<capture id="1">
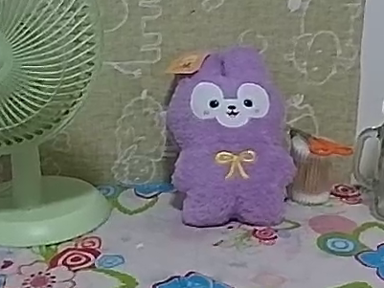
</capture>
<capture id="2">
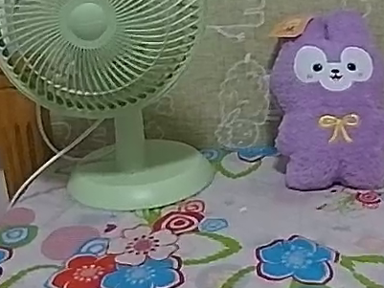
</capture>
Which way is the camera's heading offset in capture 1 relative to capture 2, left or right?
Right.
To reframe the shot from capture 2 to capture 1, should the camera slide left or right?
Right.
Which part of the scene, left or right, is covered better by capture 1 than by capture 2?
Right.
